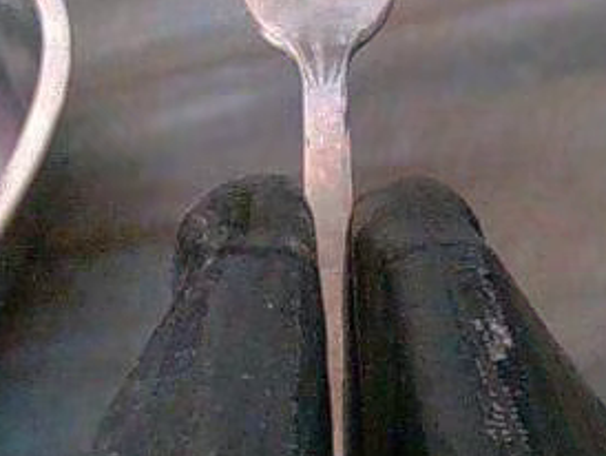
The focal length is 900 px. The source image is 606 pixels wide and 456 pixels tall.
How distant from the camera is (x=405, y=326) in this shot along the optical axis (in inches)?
2.64

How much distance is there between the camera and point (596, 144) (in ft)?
0.457

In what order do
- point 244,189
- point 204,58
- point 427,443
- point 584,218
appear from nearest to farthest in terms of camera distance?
point 427,443 → point 244,189 → point 584,218 → point 204,58

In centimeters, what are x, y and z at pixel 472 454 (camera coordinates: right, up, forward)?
(1.1, -1.5, 5.8)

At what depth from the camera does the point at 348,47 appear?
12.9cm

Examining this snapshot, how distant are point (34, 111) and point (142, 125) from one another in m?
0.045

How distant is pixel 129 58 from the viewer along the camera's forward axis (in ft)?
0.611

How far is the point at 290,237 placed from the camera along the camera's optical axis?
0.260 ft

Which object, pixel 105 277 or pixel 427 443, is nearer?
pixel 427 443

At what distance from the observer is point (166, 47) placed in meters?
0.185

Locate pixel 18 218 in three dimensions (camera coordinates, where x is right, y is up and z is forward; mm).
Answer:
(-39, 1, 122)

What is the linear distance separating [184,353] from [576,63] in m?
0.110

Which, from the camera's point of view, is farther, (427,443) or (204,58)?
(204,58)

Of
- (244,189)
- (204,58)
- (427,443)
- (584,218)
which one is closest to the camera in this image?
(427,443)

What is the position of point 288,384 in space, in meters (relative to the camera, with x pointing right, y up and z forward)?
(-0.001, -0.011, 0.062)

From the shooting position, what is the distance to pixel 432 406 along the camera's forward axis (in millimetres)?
61

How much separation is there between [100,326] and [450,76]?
74 millimetres

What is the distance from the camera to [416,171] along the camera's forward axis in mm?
144

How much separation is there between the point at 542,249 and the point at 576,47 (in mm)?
45

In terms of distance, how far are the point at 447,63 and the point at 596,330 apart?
62mm

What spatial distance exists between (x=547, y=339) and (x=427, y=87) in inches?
3.70

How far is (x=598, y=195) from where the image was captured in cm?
13.2
